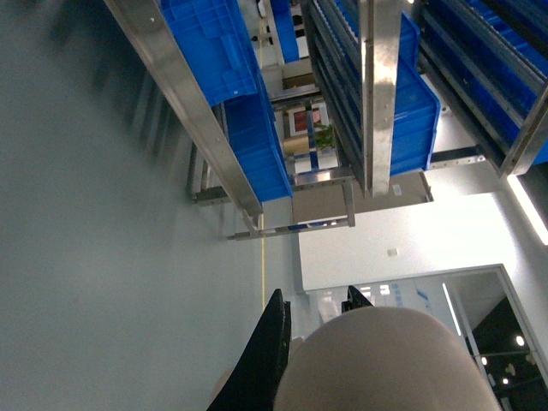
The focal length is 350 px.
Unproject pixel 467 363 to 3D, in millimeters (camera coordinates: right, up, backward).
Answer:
(42, -33, -77)

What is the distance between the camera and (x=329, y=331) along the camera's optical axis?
0.085 metres

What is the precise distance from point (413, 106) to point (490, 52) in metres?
0.339

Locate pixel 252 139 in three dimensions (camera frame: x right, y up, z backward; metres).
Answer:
(-0.111, 0.284, -1.292)

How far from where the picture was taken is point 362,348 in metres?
0.078

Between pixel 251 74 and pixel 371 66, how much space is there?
0.338m

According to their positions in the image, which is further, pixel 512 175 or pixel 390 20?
pixel 512 175

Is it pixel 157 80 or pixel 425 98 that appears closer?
pixel 157 80

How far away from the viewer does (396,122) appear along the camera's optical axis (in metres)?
1.131

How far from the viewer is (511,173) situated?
1095 mm

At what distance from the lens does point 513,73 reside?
103.0 centimetres

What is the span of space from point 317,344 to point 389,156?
4.144 ft

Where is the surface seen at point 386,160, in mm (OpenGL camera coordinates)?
(389, 203, -1280)

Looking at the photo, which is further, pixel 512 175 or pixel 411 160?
pixel 411 160

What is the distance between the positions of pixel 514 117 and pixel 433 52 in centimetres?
51.9

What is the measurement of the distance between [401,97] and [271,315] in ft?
3.754

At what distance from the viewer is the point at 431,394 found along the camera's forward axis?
0.070 metres

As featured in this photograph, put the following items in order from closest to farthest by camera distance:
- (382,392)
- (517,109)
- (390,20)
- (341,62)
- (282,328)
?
1. (382,392)
2. (282,328)
3. (390,20)
4. (517,109)
5. (341,62)

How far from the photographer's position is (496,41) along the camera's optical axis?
1049mm

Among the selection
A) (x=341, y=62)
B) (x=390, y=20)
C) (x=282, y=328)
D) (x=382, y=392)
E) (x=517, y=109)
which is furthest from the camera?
(x=341, y=62)

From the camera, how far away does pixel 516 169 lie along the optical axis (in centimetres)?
110.7

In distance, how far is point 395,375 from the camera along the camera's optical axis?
0.072 m

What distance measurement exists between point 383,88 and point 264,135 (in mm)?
469
